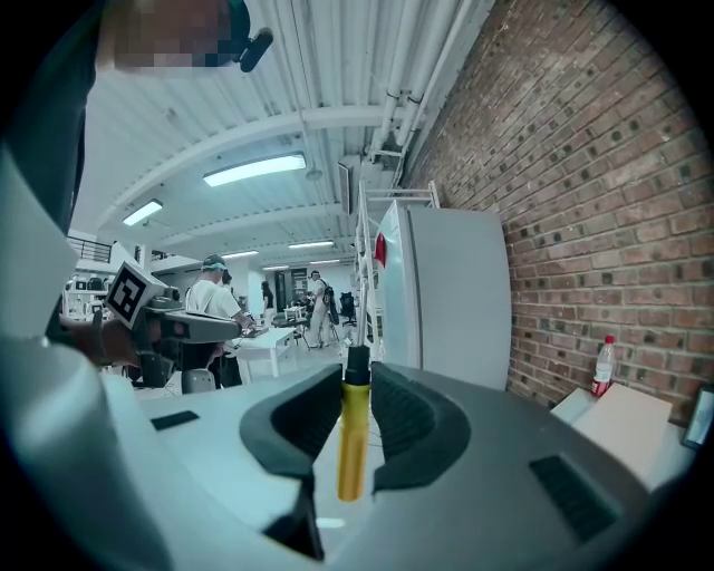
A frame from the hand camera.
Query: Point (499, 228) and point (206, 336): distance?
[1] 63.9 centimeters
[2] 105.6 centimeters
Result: [2] 105.6 centimeters
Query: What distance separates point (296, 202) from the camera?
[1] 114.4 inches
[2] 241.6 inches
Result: [1] 114.4 inches
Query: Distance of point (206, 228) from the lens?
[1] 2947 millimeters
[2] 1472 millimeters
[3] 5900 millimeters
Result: [1] 2947 millimeters
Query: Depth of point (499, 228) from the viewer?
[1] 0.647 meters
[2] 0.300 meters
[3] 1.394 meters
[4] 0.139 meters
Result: [1] 0.647 meters
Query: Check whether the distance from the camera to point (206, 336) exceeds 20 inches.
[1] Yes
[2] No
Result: [2] No
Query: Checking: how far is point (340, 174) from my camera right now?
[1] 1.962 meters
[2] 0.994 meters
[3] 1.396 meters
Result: [1] 1.962 meters
